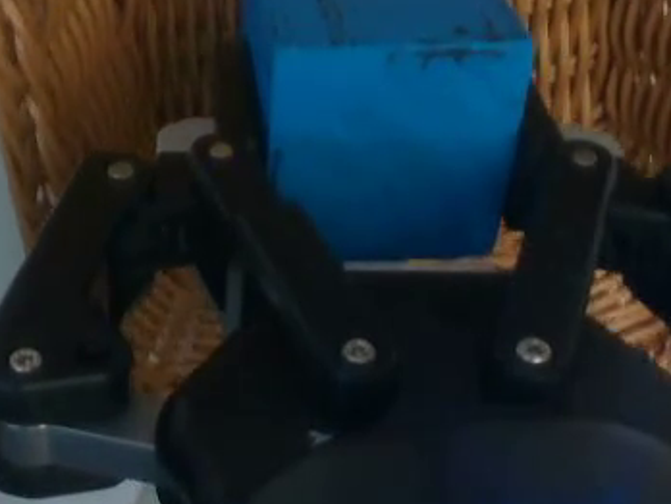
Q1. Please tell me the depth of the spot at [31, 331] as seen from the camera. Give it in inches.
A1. about 6.0 inches

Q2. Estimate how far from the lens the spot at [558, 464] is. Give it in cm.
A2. about 12.1 centimeters

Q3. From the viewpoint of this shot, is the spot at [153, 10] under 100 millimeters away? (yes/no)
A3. no

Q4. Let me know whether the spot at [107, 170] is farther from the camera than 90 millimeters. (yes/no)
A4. yes

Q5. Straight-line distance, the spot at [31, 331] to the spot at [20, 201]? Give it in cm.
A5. about 13.0 centimeters

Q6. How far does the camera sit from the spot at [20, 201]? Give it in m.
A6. about 0.275 meters

